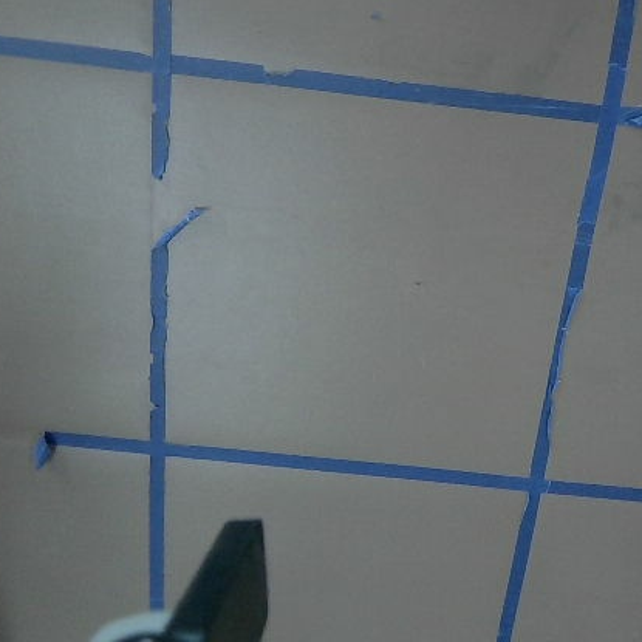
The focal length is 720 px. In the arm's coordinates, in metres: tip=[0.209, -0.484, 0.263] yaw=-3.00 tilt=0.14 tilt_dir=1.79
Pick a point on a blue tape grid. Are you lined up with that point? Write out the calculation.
Blue tape grid: at (160, 62)
Going straight down, the gripper lands at: (443, 262)
Offset right in the image ≈ -0.148 m
Offset up in the image ≈ 0.115 m
Image right, in the arm's axes = (cos(yaw), sin(yaw)) = (cos(-3.00), sin(-3.00)) = (-0.990, -0.141)
Image up, in the arm's axes = (-sin(yaw), cos(yaw)) = (0.141, -0.990)
Move = offset right × image right + offset up × image up = -0.148 × (-0.990, -0.141) + 0.115 × (0.141, -0.990) = (0.163, -0.093) m
New position = tip + move = (0.209, -0.484) + (0.163, -0.093) = (0.372, -0.577) m
Length of the move = √(0.163² + (-0.093)²) = 0.188 m
Lined up (within 0.02 m)? 0.188 ≥ 0.02, so no
